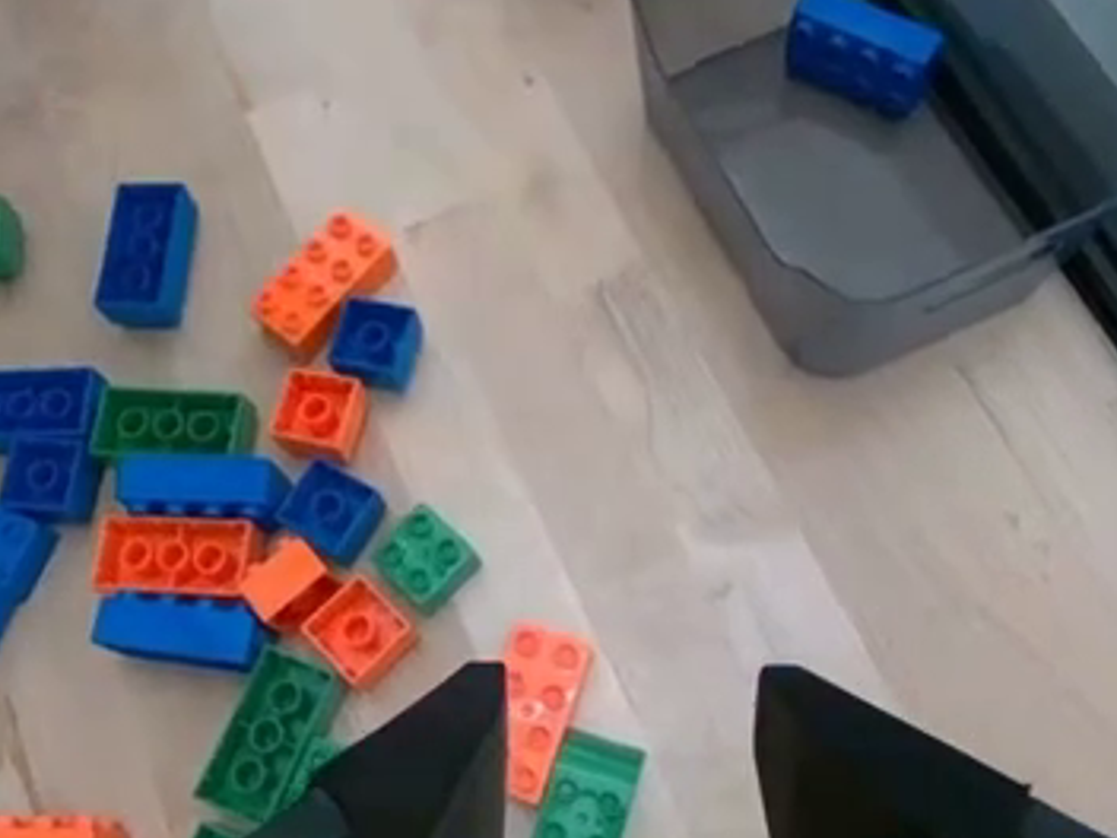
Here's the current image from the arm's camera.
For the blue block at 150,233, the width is 3.8cm.
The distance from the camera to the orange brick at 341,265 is 45.7cm.
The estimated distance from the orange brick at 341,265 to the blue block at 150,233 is 9.1cm.
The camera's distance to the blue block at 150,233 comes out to 46.6cm.
